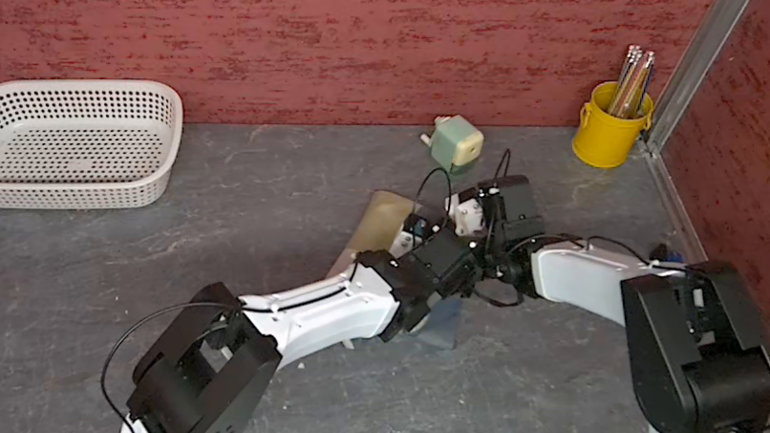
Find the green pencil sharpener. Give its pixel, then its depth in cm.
(454, 143), 112.6 cm
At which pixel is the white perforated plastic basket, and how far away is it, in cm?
(101, 140), 121.1 cm
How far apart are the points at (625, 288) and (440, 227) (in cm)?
25.3
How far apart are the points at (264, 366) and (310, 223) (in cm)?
57.8
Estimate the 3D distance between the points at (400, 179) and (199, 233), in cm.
34.8
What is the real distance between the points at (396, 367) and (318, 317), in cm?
37.3
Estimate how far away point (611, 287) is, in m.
0.619
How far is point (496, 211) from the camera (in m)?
0.837
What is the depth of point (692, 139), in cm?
117.7
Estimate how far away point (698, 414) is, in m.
0.523
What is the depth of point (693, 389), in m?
0.525
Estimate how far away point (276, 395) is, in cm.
92.8
